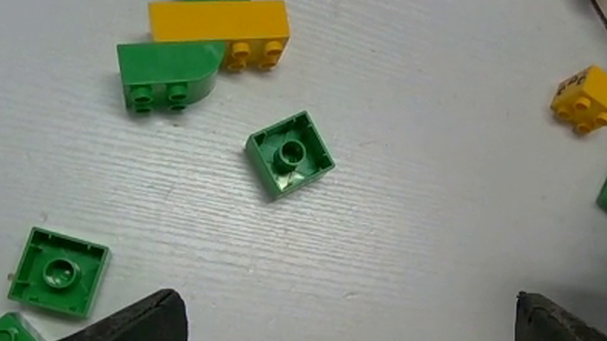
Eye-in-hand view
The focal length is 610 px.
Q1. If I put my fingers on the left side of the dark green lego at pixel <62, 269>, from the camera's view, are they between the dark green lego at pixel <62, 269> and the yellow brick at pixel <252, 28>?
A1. no

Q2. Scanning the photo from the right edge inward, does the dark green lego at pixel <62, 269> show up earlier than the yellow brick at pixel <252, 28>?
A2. no

